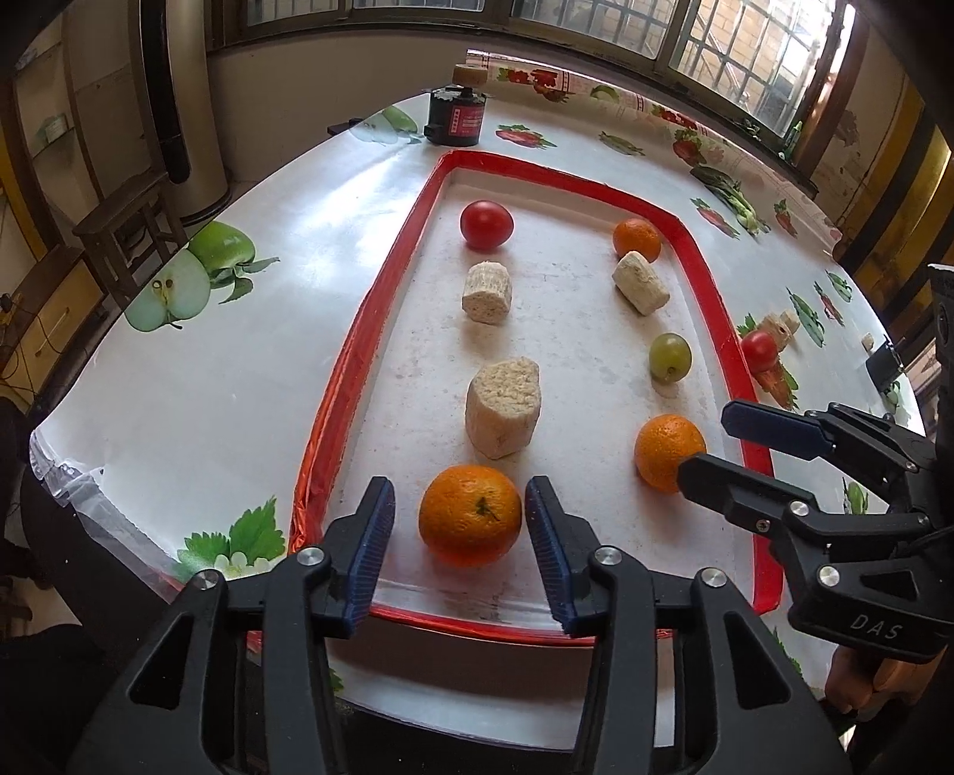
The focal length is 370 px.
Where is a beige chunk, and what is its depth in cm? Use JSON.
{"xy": [501, 412], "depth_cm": 12.6}
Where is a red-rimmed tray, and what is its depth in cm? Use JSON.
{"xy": [333, 431], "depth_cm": 12.4}
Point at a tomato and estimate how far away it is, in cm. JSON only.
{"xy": [485, 222], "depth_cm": 20.1}
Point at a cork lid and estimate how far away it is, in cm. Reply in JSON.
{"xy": [471, 76], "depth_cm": 26.0}
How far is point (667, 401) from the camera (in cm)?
18.0
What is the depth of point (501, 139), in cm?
35.4
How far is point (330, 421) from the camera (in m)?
0.12
